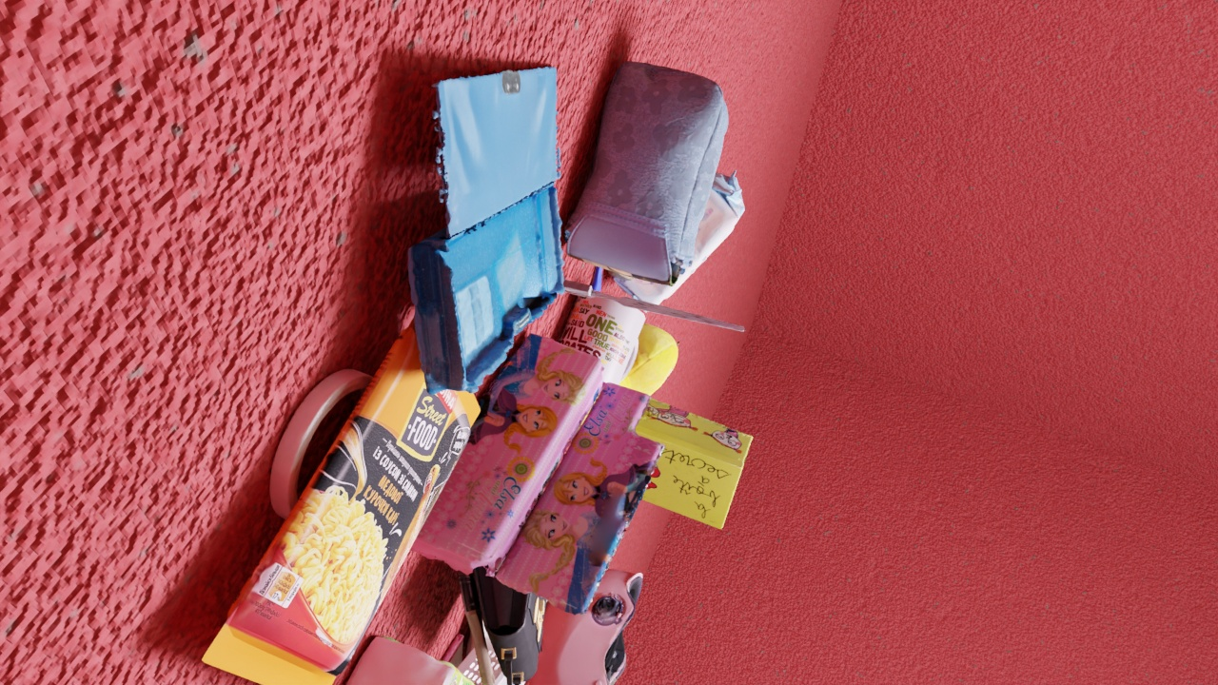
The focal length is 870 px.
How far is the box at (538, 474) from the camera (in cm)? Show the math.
Edges: (574, 348), (465, 572)
Actual size ~ 20.4 cm
Size in pixels = sqrt((574 - 465)**2 + (572 - 348)**2) = 249 px
Distance = focal length * actual size / size in pixels = 870 * 20.4 / 249 = 71.3 cm
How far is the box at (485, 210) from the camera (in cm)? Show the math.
Edges: (473, 76), (473, 392)
Actual size ~ 20.5 cm
Size in pixels = 392 - 76 = 316 px
Distance = focal length * actual size / size in pixels = 870 * 20.5 / 316 = 56.4 cm
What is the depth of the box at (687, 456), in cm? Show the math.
Edges: (635, 427), (743, 467)
Actual size ~ 15.3 cm
Size in pixels = sqrt((743 - 635)**2 + (467 - 427)**2) = 115 px
Distance = focal length * actual size / size in pixels = 870 * 15.3 / 115 = 115.7 cm
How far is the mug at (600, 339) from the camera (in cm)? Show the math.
Edges: (632, 308), (603, 382)
Actual size ~ 8.4 cm
Size in pixels = sqrt((632 - 603)**2 + (382 - 308)**2) = 79 px
Distance = focal length * actual size / size in pixels = 870 * 8.4 / 79 = 92.5 cm
